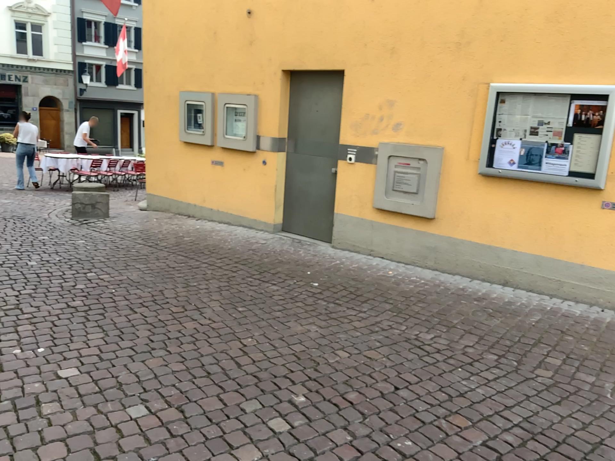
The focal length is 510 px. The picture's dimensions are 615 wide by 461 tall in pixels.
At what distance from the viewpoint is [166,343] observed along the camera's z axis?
3070mm

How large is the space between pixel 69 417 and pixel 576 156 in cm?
410

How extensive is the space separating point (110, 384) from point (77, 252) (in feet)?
9.07

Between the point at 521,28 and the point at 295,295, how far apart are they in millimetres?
3015

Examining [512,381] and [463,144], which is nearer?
[512,381]

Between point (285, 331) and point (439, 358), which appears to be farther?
point (285, 331)

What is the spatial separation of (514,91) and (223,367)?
135 inches

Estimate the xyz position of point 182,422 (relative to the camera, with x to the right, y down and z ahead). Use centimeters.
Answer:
(-54, 86, 230)

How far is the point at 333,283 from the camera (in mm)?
4504

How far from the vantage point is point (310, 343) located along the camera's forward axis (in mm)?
3209

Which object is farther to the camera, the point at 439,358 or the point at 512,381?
the point at 439,358

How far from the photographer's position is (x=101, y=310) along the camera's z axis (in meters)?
3.53

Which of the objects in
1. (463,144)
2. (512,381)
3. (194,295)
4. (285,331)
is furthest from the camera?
(463,144)

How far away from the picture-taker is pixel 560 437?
2.39m

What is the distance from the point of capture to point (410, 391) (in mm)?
2711

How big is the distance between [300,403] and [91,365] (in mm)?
1153

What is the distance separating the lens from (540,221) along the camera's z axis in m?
4.53

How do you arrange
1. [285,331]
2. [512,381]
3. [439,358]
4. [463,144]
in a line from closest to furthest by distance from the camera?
[512,381] < [439,358] < [285,331] < [463,144]

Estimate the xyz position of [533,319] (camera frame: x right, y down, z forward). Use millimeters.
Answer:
(1724, 662, 3824)

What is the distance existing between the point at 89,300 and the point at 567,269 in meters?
3.92

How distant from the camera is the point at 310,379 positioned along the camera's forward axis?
275 centimetres

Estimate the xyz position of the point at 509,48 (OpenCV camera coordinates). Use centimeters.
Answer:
(183, -162, 453)

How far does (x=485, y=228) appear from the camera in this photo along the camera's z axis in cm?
489
